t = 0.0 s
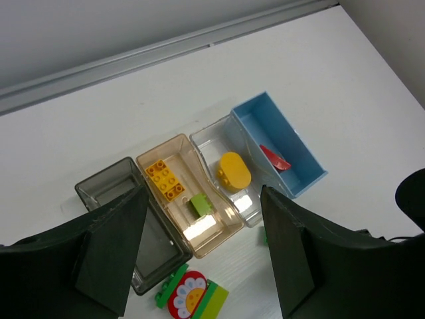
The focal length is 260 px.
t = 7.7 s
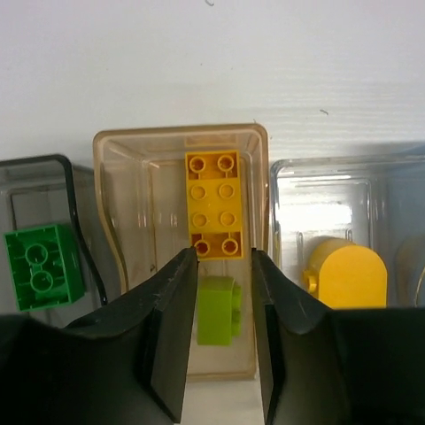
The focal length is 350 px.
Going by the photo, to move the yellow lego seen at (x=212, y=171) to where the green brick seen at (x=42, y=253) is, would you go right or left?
Left
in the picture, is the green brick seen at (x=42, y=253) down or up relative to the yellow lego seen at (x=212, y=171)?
Down
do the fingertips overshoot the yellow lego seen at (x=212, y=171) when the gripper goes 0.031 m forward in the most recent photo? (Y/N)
N
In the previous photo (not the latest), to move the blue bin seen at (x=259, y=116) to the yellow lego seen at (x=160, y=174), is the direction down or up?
Down
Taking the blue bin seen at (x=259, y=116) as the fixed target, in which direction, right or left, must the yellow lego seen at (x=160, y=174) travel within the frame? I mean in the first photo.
Right
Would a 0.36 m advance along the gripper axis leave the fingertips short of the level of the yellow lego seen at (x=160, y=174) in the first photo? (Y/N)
N
